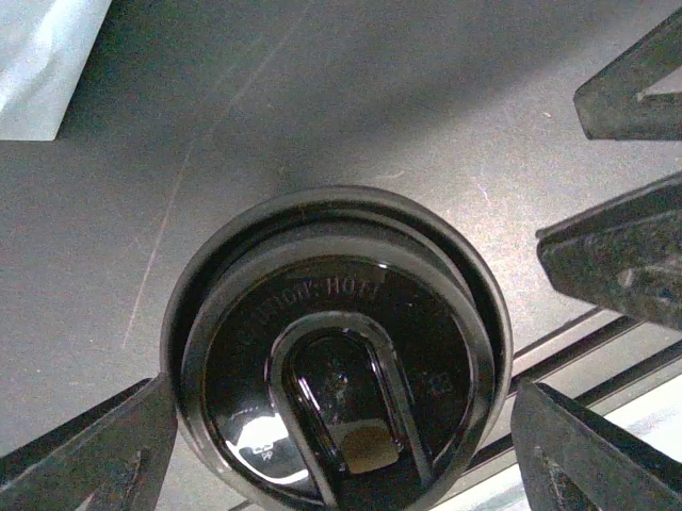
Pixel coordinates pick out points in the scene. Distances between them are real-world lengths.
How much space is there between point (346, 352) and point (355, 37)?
6.19 inches

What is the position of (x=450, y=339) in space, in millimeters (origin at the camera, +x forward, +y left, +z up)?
(93, -24, -18)

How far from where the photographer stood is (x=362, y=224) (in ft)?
0.316

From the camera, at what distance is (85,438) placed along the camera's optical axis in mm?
64

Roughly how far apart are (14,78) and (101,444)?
0.143 metres

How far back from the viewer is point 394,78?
0.196 meters

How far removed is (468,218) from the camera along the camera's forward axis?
210 millimetres

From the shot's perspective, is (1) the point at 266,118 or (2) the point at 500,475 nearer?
(1) the point at 266,118

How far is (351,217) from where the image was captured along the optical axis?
9.8cm

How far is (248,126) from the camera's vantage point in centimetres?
19.8

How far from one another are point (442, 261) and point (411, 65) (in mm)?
135

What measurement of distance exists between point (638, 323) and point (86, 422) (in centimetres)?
25.5

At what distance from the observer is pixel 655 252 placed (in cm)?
7.0

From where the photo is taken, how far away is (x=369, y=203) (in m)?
0.098

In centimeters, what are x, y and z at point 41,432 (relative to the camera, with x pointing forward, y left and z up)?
(22.5, 16.4, -9.5)

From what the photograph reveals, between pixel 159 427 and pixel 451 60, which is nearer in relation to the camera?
pixel 159 427

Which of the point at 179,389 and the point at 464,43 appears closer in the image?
the point at 179,389

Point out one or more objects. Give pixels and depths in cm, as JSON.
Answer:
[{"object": "black lid", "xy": [337, 351], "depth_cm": 9.4}]
